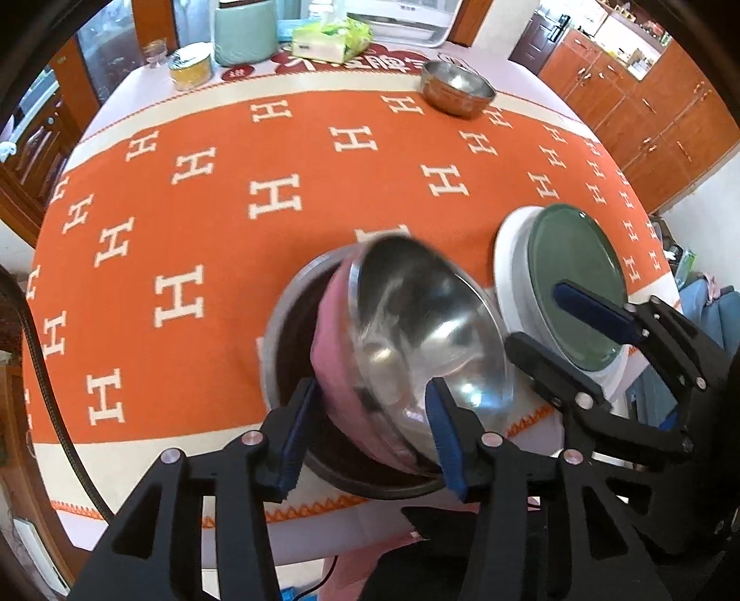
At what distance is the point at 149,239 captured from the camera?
0.187 m

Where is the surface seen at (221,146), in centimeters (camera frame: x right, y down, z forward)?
(-15.2, -17.4, 22.9)

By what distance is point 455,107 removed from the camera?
289 millimetres

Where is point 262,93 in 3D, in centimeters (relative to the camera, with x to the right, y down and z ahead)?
(-13.7, -28.7, 26.8)

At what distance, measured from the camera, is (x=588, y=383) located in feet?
0.269

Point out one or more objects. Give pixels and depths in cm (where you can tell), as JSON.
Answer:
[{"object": "larger steel bowl", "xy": [296, 301], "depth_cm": 14.0}, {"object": "green plate", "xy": [574, 278]}, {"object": "pink-sided steel bowl", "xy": [416, 342]}]

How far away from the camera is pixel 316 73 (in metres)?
0.301

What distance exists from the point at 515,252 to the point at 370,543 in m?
0.259

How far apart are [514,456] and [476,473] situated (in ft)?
0.038

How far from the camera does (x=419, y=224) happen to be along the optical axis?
0.766 feet

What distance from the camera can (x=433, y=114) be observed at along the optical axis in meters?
0.302

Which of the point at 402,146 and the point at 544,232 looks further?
the point at 402,146

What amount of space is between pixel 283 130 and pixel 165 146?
14.3cm

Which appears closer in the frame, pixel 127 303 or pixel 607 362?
pixel 127 303

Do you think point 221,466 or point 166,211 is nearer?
point 221,466

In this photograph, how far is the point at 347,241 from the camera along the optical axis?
216mm

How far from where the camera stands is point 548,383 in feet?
0.310

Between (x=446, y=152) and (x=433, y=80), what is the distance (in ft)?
0.367
